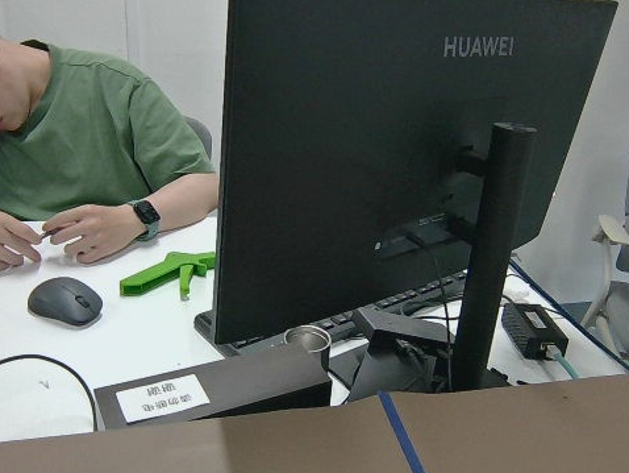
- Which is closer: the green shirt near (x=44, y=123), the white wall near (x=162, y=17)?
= green shirt
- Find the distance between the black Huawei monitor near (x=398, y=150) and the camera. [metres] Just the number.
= 0.576
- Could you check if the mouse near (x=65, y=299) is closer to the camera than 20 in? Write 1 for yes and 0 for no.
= 0
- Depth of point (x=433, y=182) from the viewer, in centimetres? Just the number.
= 62.7
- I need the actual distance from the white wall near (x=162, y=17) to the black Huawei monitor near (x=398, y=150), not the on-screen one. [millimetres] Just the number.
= 1810
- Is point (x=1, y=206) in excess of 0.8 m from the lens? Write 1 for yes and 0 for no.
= 1
